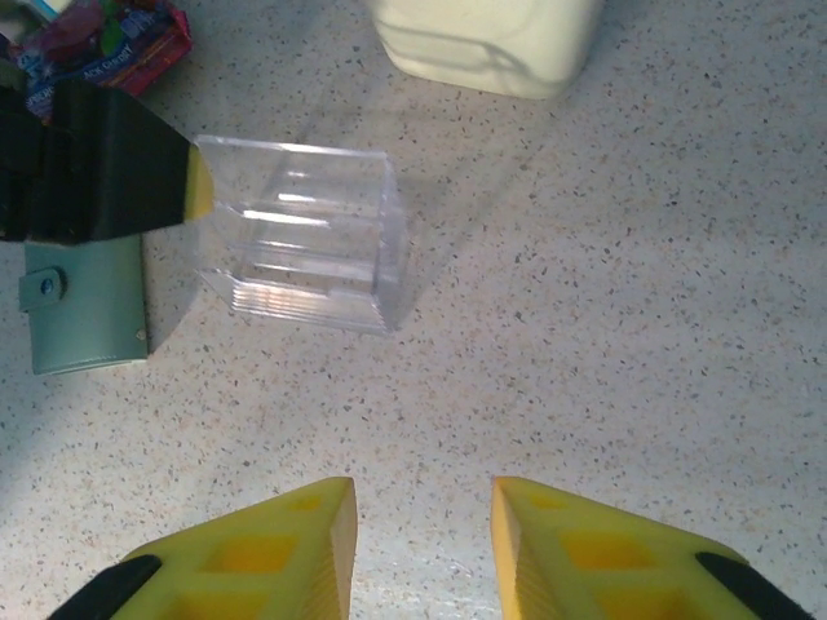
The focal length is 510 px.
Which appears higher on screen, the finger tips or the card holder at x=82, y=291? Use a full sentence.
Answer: In the shot, the card holder at x=82, y=291 appears higher than the finger tips.
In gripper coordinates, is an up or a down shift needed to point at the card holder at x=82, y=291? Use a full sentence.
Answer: To aim directly at the card holder at x=82, y=291, the end effector must shift, in its own frame, down.
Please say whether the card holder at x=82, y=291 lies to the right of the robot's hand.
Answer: no
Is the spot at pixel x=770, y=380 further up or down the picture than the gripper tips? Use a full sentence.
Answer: In the picture, the spot at pixel x=770, y=380 appears further up.
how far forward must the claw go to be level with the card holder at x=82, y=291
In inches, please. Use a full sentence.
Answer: The axial distance from the jaws to the card holder at x=82, y=291 is 8 inches.
